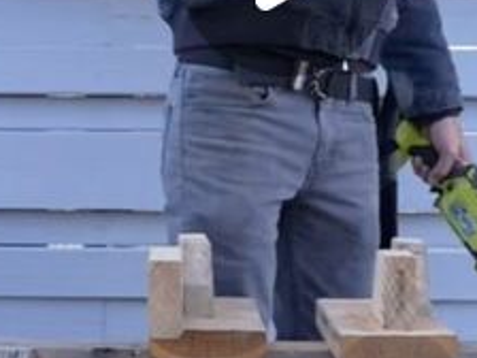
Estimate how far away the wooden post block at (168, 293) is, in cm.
232.6
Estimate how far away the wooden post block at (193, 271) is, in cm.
242.8
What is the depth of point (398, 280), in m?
2.354
